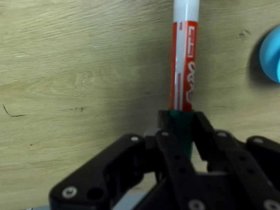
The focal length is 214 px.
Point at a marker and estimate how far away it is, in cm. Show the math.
Pixel: (184, 64)
Opposite edges: (172, 54), (194, 55)
Apparent size = √((194 - 172)² + (55 - 54)²) = 22 px
True size ≈ 1.6 cm
Depth = focal length · true size / apparent size = 214 · 1.6 / 22 = 15.6 cm
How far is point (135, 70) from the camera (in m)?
0.360
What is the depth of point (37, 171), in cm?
45.3
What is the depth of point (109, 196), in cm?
8.9
